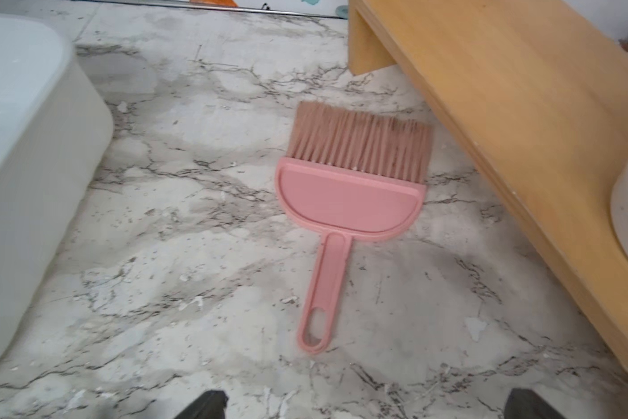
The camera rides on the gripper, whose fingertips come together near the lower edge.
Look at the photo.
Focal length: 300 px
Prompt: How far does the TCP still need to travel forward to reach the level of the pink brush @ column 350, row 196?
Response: 16.3cm

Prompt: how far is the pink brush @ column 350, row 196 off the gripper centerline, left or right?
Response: left 0.8cm

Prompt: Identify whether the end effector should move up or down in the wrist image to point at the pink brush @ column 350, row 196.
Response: up

